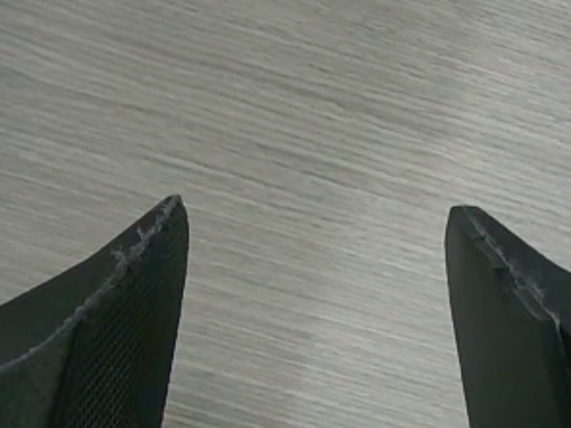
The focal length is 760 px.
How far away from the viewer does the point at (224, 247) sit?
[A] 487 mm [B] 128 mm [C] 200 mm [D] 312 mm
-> D
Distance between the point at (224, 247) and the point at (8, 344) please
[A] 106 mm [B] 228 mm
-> B
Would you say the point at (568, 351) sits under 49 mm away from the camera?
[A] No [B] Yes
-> A
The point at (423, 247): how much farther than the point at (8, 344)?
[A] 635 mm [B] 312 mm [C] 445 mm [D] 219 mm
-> D
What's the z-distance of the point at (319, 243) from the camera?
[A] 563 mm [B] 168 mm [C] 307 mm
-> C
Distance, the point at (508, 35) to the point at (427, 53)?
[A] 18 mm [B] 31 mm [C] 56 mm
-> B
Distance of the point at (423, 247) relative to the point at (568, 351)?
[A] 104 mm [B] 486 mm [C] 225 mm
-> C
